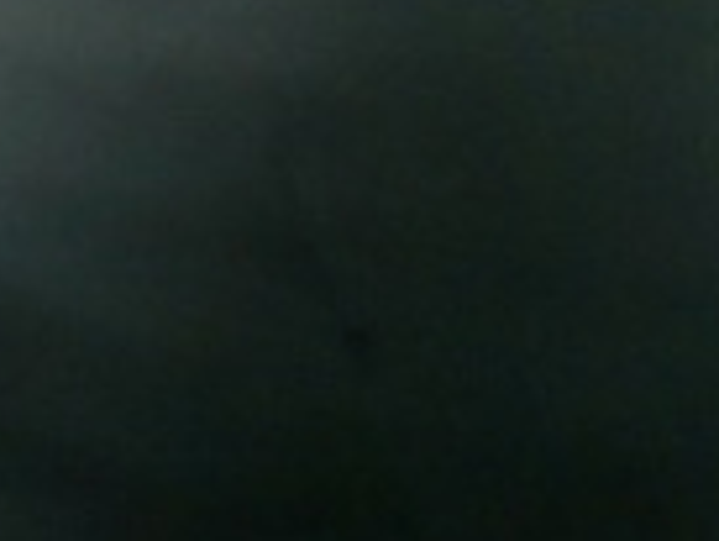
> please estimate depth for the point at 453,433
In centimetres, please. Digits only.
8.3
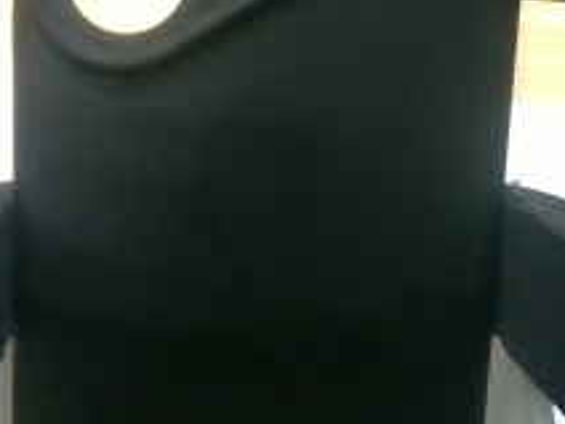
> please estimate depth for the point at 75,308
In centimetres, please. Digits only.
8.3
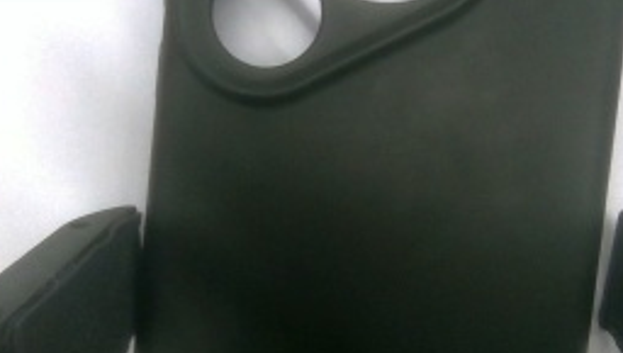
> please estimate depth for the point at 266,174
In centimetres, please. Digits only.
8.0
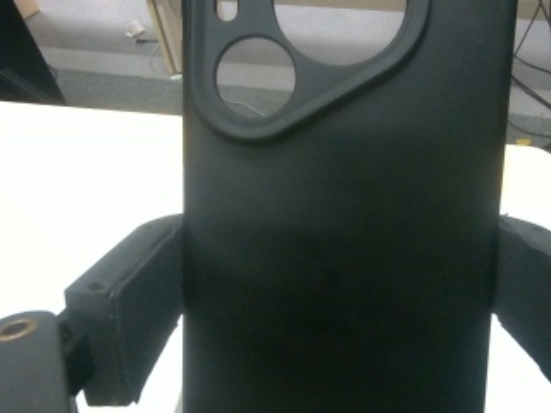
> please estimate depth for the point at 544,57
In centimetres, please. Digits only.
155.3
